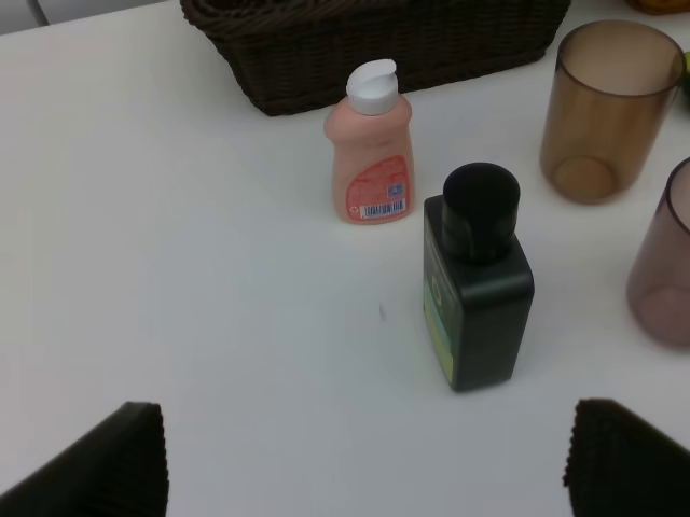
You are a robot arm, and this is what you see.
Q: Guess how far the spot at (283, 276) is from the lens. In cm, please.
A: about 43.4 centimetres
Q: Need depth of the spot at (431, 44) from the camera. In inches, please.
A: about 19.4 inches
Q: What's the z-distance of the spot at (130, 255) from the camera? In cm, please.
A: about 45.1 centimetres
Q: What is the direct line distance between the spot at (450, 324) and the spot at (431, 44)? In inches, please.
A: about 10.1 inches
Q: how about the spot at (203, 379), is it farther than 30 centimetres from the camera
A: yes
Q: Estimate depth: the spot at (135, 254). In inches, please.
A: about 17.7 inches
